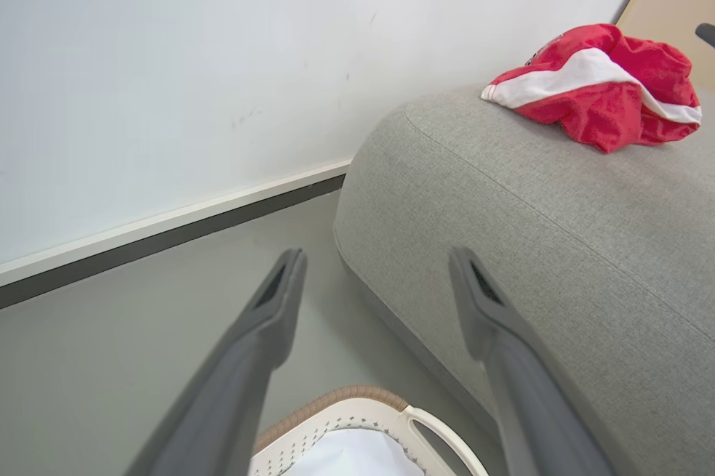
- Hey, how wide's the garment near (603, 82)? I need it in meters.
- 0.114 m
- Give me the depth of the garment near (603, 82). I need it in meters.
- 0.340 m
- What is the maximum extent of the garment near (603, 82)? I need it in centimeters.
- 19.2 cm
